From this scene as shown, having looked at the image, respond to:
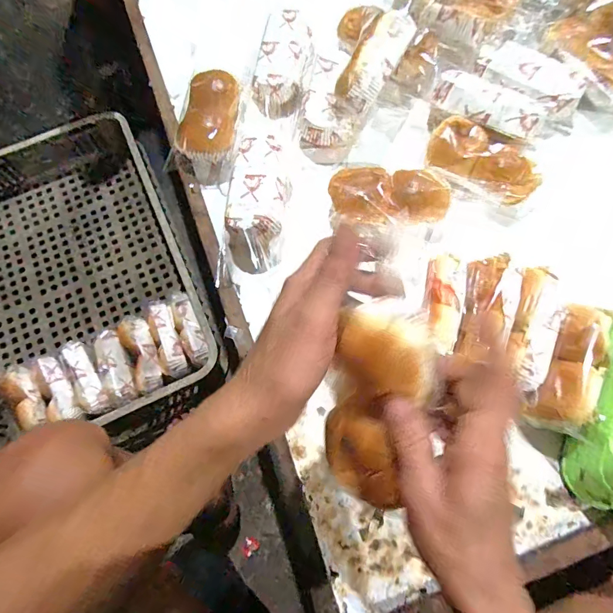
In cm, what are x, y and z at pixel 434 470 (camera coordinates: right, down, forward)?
(7.1, 9.1, 22.2)

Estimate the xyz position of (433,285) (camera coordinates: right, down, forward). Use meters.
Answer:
(0.132, -0.022, 0.417)

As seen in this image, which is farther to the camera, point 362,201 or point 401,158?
point 401,158

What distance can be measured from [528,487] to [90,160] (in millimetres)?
972

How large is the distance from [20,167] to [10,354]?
0.383 m

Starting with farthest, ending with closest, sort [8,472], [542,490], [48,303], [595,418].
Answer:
1. [48,303]
2. [542,490]
3. [595,418]
4. [8,472]

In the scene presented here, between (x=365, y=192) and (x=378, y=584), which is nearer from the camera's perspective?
(x=378, y=584)

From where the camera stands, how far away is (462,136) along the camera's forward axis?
491mm

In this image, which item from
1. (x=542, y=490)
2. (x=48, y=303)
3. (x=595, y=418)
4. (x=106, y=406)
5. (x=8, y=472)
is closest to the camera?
(x=8, y=472)

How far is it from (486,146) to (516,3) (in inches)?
9.59

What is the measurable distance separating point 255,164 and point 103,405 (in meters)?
0.459

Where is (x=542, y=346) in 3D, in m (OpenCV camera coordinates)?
(0.234, 0.039, 0.398)

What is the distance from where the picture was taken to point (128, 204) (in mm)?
843

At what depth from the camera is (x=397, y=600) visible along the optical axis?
14.94 inches

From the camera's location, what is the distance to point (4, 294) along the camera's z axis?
2.569ft

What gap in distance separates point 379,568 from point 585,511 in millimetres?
212

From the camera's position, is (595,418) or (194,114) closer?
(595,418)

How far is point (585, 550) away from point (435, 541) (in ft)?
0.897

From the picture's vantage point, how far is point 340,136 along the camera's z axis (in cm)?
51.8

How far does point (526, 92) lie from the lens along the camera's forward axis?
0.515m

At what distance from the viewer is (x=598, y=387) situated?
374 mm

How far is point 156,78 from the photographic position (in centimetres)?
56.5

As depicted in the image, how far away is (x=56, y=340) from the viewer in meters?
0.752
